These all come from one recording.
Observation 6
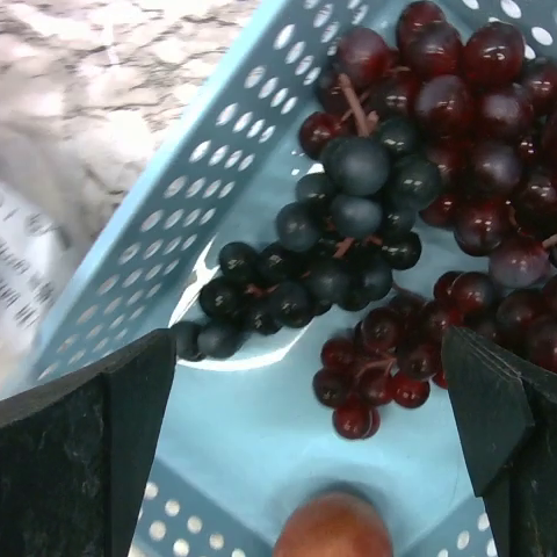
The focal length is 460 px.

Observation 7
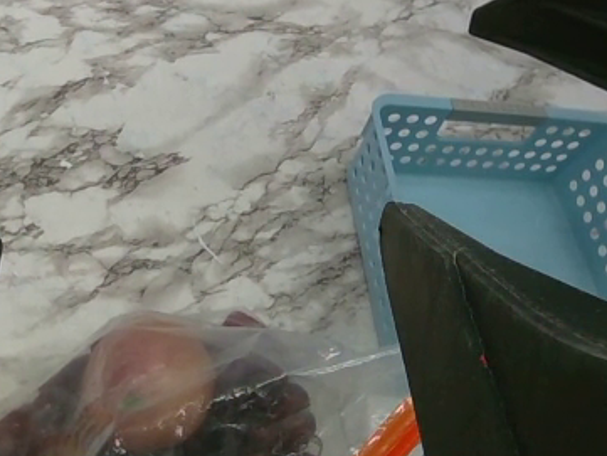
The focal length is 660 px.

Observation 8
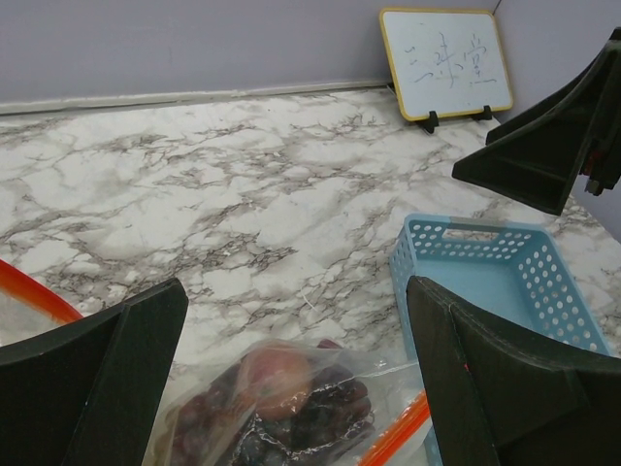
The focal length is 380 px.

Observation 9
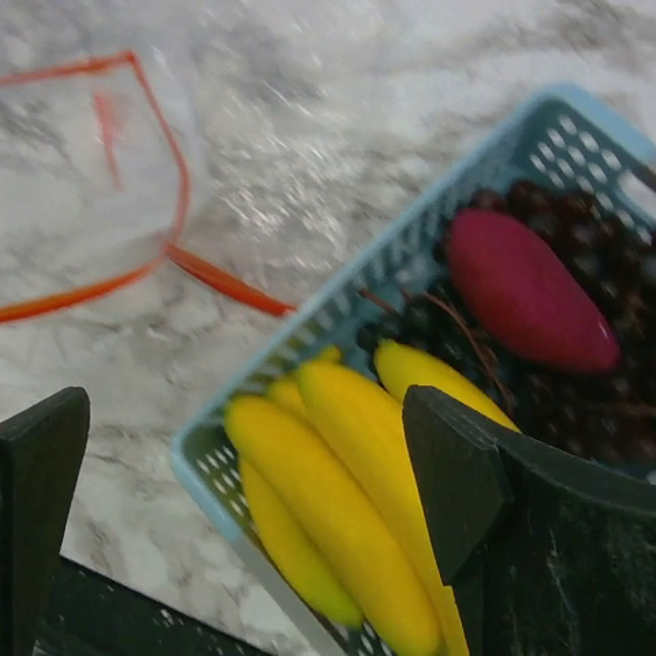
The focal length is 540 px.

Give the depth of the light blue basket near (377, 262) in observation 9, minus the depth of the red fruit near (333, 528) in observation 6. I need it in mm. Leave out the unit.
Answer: 91
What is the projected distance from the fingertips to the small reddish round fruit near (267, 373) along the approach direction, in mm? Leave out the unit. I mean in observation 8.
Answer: 18
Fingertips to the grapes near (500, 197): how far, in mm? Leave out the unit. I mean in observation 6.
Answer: 84
